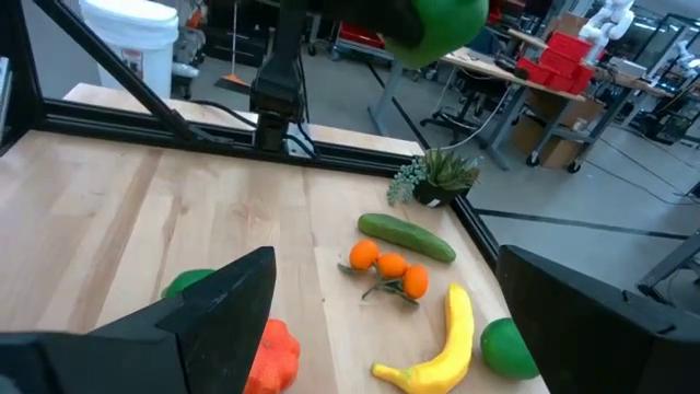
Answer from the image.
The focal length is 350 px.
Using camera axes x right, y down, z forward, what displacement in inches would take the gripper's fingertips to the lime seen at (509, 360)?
6.7, 6.5, 11.4
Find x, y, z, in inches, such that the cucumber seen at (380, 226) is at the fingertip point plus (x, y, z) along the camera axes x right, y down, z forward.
1.3, 0.9, 17.3
